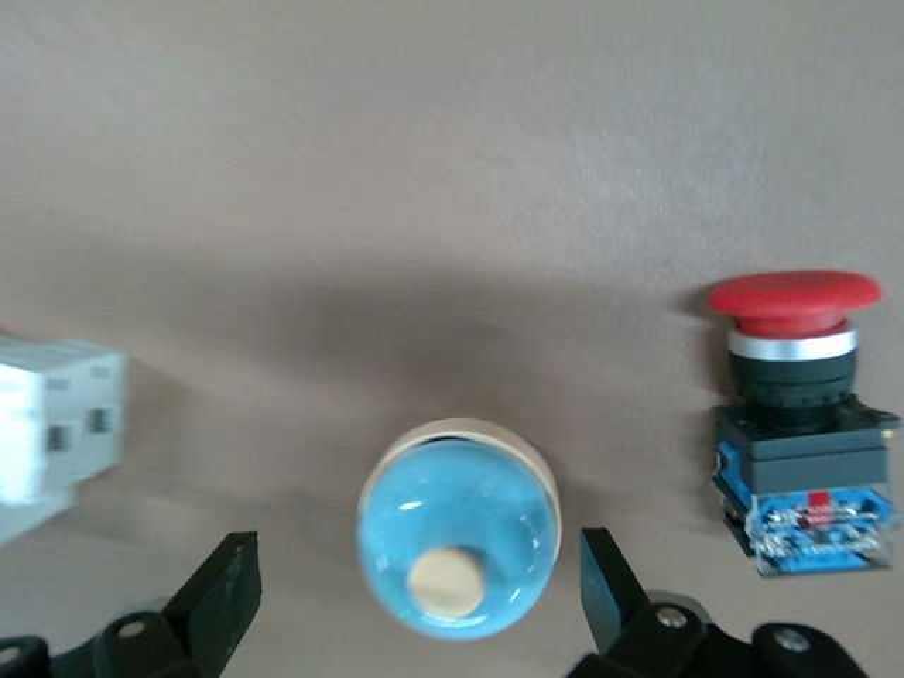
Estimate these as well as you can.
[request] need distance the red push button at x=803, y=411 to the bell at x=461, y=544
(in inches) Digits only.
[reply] 3.7
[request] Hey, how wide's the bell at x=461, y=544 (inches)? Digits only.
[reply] 2.3
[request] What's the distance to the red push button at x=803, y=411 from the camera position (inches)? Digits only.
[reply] 5.5
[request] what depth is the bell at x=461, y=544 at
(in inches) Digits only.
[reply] 5.6
